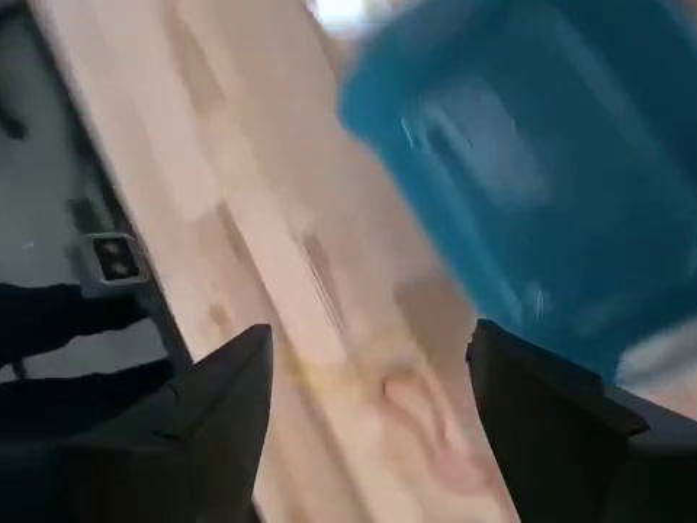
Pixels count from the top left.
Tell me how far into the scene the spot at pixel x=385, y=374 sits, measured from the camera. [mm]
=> 333 millimeters
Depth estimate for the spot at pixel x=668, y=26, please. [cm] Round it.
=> 21 centimeters
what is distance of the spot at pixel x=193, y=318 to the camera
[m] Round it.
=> 0.39 meters
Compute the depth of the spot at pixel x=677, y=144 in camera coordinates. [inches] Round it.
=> 10 inches
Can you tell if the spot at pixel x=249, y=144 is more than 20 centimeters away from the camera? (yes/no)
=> yes
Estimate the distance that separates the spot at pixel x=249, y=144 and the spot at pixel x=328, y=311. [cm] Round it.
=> 14 centimeters
